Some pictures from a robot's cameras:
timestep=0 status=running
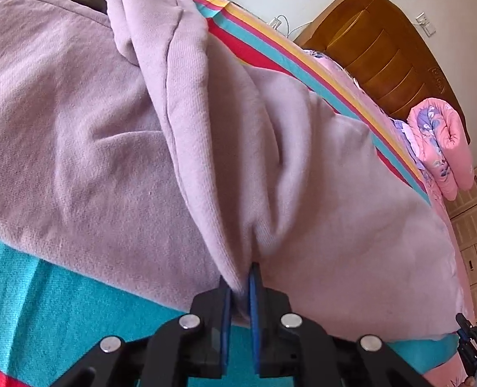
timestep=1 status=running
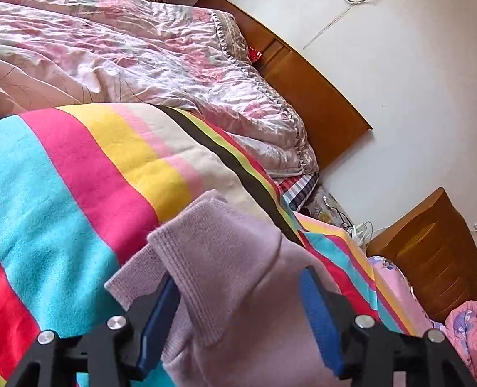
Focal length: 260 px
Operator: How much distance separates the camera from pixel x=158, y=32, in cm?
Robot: Somewhere near 104.3 cm.
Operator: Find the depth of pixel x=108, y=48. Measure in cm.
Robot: Approximately 66.1 cm.
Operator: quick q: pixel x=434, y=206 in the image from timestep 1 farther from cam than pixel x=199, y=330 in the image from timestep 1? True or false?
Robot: true
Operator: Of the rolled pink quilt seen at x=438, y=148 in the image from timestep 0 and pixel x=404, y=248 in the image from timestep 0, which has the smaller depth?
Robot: Pretty sure it's pixel x=404, y=248 in the image from timestep 0.
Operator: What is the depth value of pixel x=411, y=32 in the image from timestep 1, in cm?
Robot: The camera is 112.1 cm from pixel x=411, y=32 in the image from timestep 1.
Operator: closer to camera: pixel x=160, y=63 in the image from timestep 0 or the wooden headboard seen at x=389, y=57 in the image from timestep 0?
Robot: Pixel x=160, y=63 in the image from timestep 0, it seems.
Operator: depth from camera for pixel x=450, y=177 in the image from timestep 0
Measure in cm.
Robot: 129.3 cm, roughly.
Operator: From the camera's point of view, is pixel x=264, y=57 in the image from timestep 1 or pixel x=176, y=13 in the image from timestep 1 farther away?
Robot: Pixel x=264, y=57 in the image from timestep 1 sits farther back.
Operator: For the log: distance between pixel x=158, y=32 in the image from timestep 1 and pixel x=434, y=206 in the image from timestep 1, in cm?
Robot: My estimate is 186.7 cm.
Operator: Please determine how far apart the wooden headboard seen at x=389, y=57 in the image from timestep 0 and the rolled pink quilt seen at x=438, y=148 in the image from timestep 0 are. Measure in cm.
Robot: Somewhere around 64.2 cm.
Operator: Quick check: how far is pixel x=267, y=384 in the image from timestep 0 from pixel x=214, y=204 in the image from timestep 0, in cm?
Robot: 10.0 cm
